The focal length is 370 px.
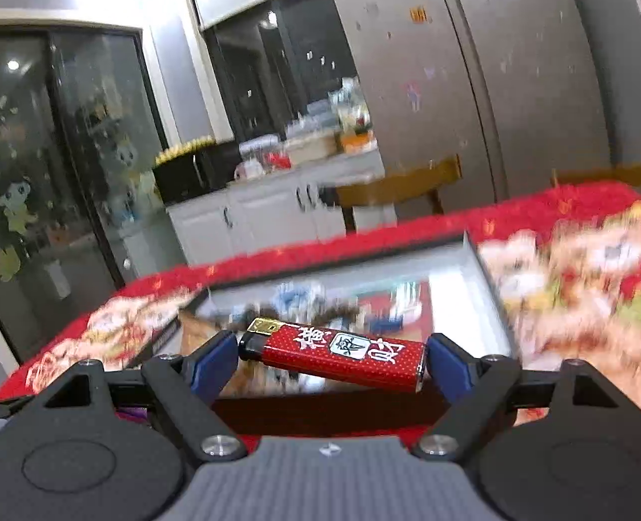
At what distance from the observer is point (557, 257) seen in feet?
1.03

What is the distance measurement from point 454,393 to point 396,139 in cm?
129.8

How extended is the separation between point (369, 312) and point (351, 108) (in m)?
1.71

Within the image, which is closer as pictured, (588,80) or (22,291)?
(588,80)

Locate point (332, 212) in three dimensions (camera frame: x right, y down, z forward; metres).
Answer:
(0.057, -0.238, 1.839)

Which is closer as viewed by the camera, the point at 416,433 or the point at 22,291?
the point at 416,433

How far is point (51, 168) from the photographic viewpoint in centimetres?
148.7

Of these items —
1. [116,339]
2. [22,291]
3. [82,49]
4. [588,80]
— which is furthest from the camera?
[82,49]

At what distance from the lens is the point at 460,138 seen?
1.22m

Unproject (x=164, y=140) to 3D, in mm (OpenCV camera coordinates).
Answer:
(-1073, -808, 2307)

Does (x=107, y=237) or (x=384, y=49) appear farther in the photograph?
(x=107, y=237)

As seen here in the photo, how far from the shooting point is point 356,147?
5.938 ft

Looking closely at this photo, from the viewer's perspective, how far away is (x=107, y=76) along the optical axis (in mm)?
1844

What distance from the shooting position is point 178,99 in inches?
87.97

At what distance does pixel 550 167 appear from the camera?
3.765 feet

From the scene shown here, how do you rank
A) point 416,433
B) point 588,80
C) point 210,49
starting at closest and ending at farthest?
1. point 416,433
2. point 588,80
3. point 210,49

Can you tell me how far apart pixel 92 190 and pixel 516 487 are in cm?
215.8

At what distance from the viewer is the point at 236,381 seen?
278 millimetres

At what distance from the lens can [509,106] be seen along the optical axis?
1.12 m

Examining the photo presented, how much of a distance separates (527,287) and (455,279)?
72 millimetres

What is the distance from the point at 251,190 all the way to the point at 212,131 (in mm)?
670

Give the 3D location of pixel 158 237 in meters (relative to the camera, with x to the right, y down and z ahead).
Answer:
(-1.045, -0.139, 2.247)

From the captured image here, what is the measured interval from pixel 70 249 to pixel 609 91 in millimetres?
2486
